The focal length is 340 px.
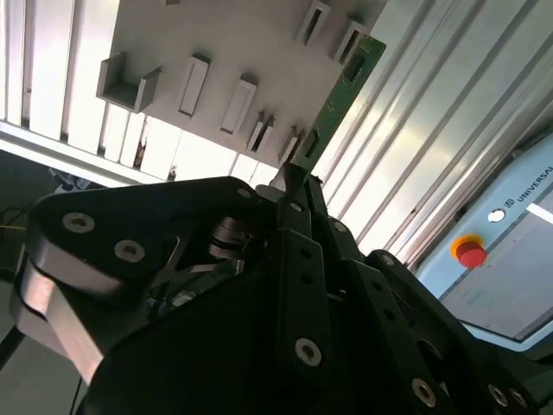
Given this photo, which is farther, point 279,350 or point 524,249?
point 524,249

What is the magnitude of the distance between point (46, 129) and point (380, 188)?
371 mm

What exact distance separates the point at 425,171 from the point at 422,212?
55 mm

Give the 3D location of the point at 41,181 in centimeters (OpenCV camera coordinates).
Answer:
(-90.2, -9.2, 130.9)

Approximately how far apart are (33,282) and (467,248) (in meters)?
0.405

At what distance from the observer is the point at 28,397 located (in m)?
1.426

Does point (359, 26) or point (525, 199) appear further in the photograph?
point (525, 199)

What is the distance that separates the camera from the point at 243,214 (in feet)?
0.369

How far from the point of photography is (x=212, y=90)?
328mm

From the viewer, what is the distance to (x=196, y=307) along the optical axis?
0.239 ft

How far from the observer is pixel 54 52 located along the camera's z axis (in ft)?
1.045

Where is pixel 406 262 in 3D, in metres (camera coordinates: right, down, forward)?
(0.175, 0.076, 0.454)

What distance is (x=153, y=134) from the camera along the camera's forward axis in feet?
1.187

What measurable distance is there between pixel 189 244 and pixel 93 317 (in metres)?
0.040

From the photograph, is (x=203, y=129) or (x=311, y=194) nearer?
(x=311, y=194)

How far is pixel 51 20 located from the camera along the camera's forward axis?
30.4 cm

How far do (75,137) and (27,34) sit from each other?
0.100 m

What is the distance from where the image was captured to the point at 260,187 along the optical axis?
138 mm

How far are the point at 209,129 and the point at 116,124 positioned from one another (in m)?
0.100

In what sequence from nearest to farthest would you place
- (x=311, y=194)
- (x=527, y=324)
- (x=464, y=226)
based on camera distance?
1. (x=311, y=194)
2. (x=464, y=226)
3. (x=527, y=324)

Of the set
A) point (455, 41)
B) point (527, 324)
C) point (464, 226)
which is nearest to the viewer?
point (455, 41)

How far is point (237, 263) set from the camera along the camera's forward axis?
0.117 m

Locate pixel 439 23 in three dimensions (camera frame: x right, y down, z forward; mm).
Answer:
(146, -161, 301)
